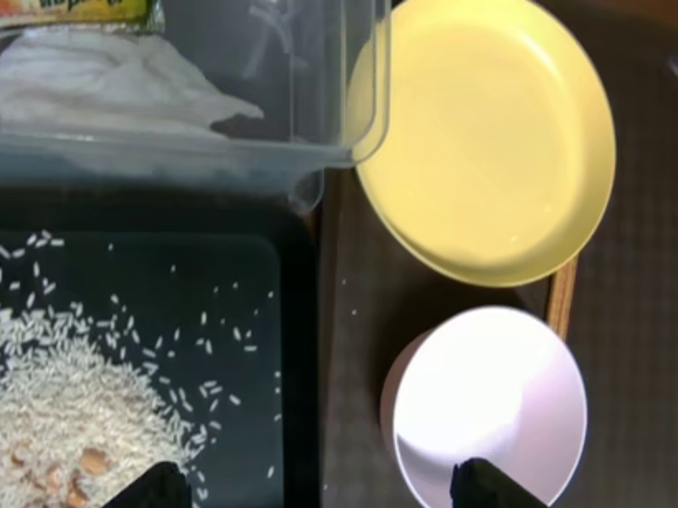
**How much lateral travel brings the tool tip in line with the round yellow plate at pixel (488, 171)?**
0.112 metres to the right

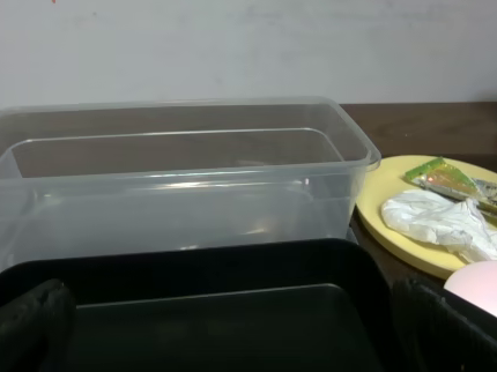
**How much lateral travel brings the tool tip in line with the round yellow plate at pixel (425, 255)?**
0.172 metres to the right

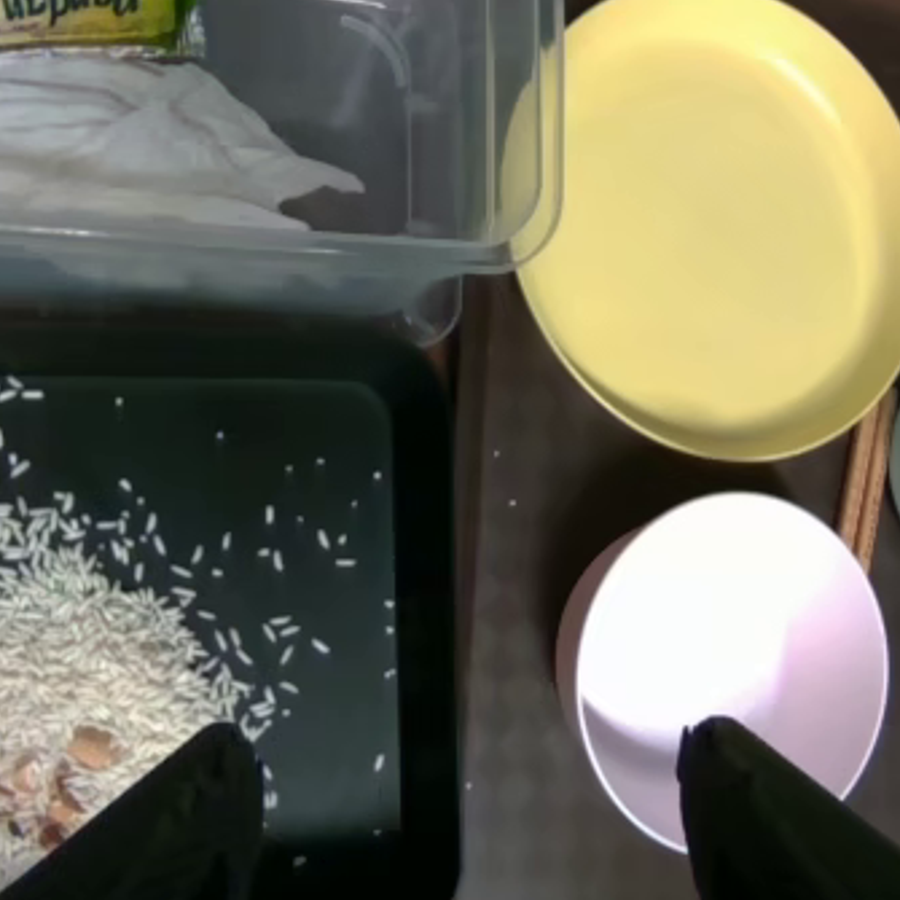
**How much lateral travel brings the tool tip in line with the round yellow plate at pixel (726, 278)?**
0.107 metres to the right

